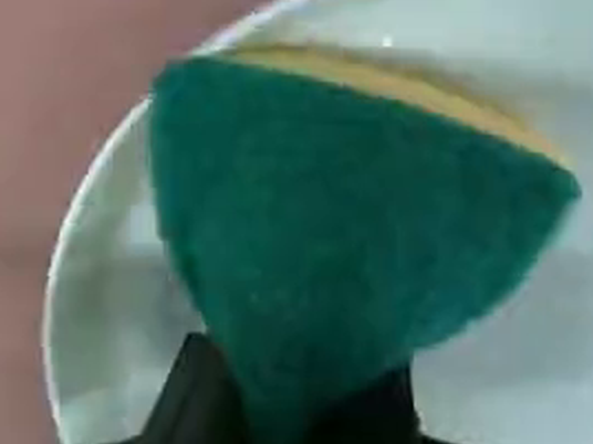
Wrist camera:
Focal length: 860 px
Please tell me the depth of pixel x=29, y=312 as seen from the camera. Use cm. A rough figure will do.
20 centimetres
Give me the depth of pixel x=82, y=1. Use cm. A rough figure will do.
16 centimetres
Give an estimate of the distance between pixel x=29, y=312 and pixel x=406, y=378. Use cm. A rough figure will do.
10 centimetres
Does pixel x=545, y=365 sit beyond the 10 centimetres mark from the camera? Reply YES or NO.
YES
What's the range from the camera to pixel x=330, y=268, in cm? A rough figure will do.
13 centimetres
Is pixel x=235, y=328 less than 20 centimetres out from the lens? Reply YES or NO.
YES
